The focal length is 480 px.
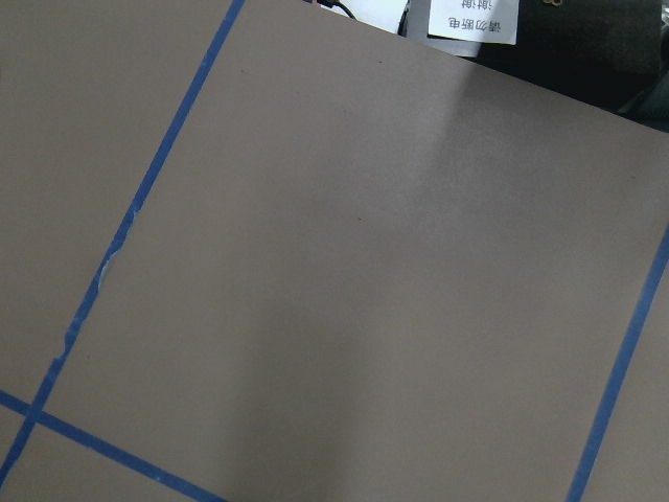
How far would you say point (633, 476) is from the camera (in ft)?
1.17

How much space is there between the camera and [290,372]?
0.38m

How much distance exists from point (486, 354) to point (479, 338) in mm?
13

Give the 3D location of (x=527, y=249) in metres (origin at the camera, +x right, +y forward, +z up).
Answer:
(0.152, 0.383, 0.000)

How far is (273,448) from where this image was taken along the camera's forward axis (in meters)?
0.37

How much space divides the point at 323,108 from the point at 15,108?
0.882ft

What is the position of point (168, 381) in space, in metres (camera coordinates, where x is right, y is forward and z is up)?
(-0.131, 0.381, -0.104)

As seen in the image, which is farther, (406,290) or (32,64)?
(32,64)

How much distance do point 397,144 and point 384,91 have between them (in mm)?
48

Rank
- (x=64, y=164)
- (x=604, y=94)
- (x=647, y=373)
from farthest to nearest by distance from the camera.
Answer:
(x=604, y=94) > (x=64, y=164) > (x=647, y=373)

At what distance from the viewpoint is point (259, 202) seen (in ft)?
1.30

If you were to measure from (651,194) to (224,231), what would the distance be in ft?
1.13

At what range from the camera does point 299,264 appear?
389 millimetres

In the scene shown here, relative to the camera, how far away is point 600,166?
390 millimetres

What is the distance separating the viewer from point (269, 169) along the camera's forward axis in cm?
40.1

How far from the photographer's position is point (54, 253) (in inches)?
15.70

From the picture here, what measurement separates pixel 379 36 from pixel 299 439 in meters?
0.34

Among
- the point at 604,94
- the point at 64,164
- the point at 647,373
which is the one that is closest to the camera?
the point at 647,373

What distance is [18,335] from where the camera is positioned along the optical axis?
39.1 centimetres

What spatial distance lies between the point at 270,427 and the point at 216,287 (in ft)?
0.38

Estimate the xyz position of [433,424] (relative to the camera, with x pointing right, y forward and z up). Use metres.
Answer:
(0.074, 0.368, -0.133)

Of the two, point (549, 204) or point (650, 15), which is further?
point (650, 15)

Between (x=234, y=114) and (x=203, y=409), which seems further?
(x=234, y=114)
